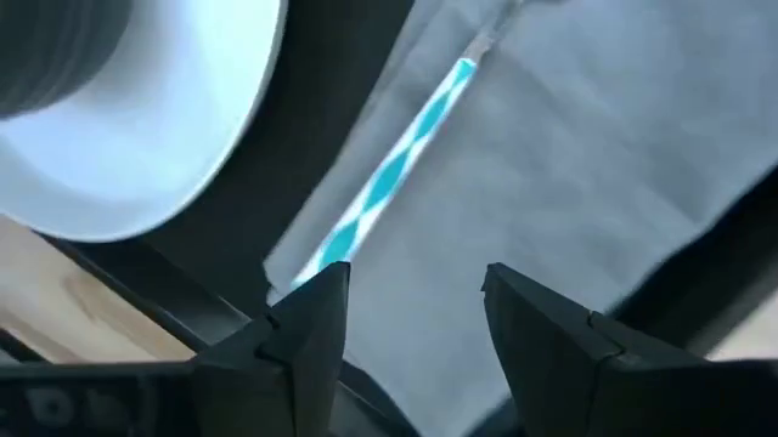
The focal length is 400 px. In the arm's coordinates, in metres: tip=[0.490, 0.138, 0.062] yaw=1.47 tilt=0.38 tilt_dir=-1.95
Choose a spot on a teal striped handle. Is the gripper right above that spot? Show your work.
Teal striped handle: at (401, 170)
Going straight down, the gripper lands at: (460, 229)
Gap right in the image: about -0.024 m
Gap up in the image: about 0.023 m
Image right, in the arm's axes = (cos(yaw), sin(yaw)) = (cos(1.47), sin(1.47)) = (0.101, 0.995)
Image up, in the arm's axes = (-sin(yaw), cos(yaw)) = (-0.995, 0.101)
Move = gap right * image right + gap up * image up = -0.024 * (0.101, 0.995) + 0.023 * (-0.995, 0.101) = (-0.025, -0.022) m
Target = tip + move = (0.490, 0.138) + (-0.025, -0.022) = (0.465, 0.116) m
Length of the move = sqrt((-0.025)^2 + (-0.022)^2) = 0.033 m
Lined up (within 0.02 m)? 0.033 >= 0.02, so no
